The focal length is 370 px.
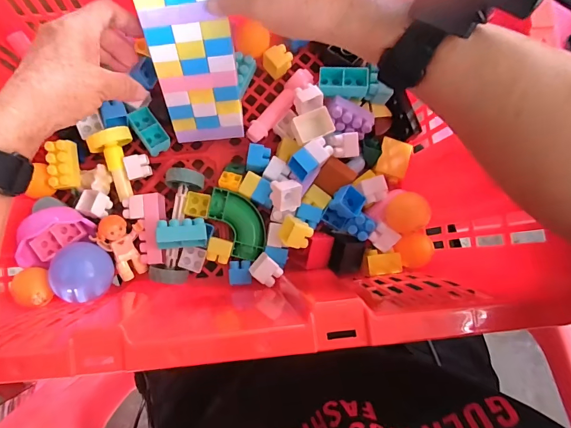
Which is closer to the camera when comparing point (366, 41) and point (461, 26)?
point (461, 26)

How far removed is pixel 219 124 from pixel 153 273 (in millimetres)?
162

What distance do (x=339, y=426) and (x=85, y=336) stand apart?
0.594 ft

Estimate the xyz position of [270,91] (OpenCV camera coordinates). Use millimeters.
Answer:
(-19, -132, 402)

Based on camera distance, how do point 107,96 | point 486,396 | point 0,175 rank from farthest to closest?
point 107,96 → point 486,396 → point 0,175

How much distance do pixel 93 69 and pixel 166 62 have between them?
0.07 metres

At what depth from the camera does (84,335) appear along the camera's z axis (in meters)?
0.22

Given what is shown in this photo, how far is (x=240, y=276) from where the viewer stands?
361 mm

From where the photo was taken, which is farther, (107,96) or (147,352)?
(107,96)

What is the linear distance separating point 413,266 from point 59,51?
35.2 cm

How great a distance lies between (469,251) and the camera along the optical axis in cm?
34.4

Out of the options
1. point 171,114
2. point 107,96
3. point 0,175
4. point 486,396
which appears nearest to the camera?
point 0,175

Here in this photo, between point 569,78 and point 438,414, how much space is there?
20.7 centimetres

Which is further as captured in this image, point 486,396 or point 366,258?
point 366,258

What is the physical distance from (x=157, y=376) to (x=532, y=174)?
35.9 centimetres

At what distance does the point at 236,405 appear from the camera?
0.37m

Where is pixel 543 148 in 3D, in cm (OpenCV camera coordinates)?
(13.4, -3.4, 21.5)

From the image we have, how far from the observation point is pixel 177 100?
0.34 m

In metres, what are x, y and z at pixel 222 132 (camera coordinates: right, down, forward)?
(-0.067, -0.084, 0.376)

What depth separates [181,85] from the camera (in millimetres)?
333

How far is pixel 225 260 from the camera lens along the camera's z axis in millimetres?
364

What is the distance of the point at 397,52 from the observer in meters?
0.24

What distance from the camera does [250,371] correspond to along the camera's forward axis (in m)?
0.38
